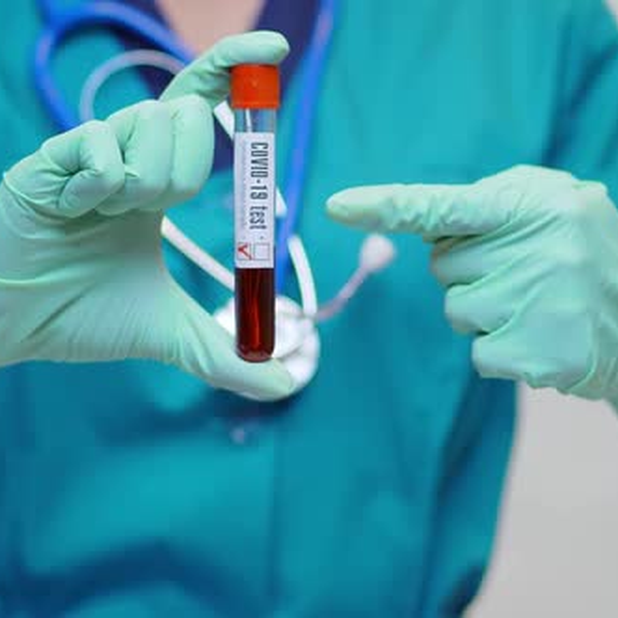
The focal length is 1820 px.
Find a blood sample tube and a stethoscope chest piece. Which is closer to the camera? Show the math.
Blood sample tube: pixel (254, 207), depth ≈ 60.8 cm
Stethoscope chest piece: pixel (287, 339), depth ≈ 69.2 cm
Compare the depths: 60.8 < 69.2
Answer: blood sample tube
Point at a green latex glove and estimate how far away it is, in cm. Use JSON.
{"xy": [41, 268], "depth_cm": 63.6}
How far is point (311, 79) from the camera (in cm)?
72.4
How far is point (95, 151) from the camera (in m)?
0.592
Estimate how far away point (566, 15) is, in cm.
76.2
